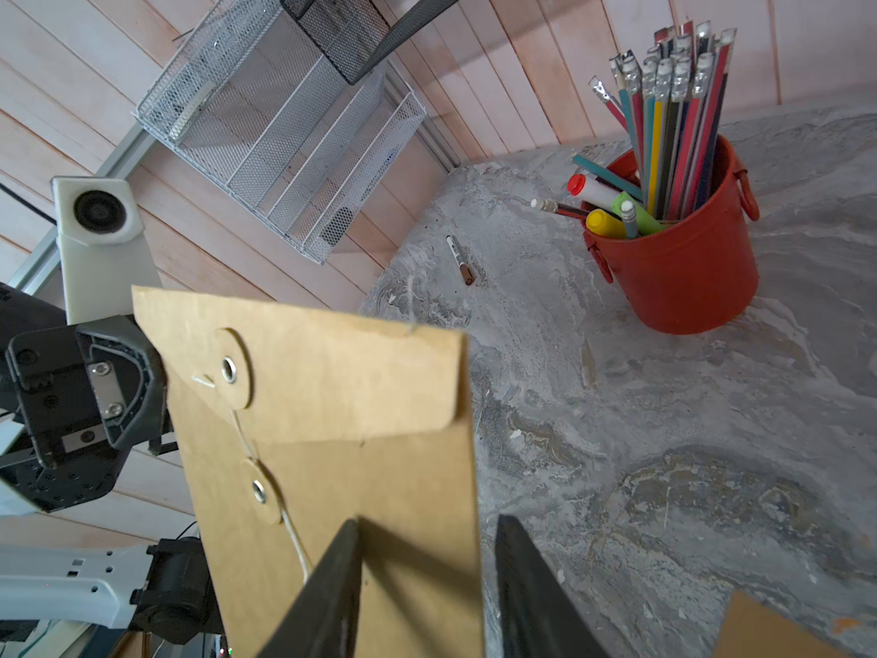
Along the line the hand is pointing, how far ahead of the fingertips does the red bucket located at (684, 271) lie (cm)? 19 centimeters.
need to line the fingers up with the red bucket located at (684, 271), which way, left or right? Right.
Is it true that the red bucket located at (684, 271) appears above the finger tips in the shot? Yes.
